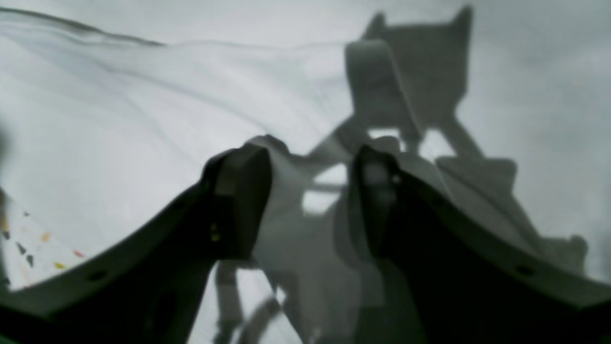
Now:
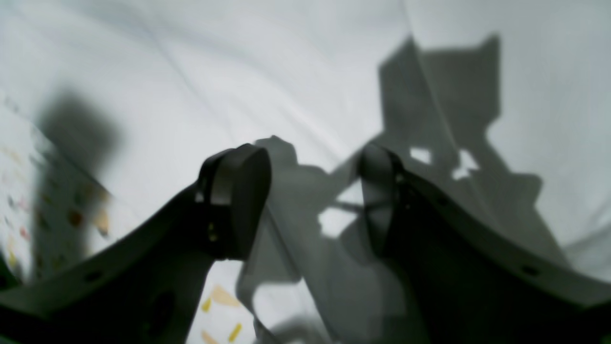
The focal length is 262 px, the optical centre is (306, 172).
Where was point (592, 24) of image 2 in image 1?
out of view
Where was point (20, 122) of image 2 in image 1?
out of view
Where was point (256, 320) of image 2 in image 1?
hidden
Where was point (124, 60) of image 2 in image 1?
out of view
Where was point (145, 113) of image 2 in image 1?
out of view
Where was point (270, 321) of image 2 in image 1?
hidden
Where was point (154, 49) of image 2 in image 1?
out of view
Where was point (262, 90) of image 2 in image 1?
[76, 44]
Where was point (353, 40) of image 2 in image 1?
out of view
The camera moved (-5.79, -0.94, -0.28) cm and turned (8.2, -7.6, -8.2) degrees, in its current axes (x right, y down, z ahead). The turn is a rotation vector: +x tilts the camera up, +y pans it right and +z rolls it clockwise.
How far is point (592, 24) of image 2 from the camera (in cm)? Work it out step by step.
In image 1: out of view, so can't triangulate
Depth ≈ 10.9 cm
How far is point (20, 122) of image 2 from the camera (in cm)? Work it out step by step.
In image 1: out of view, so can't triangulate
Depth ≈ 18.3 cm
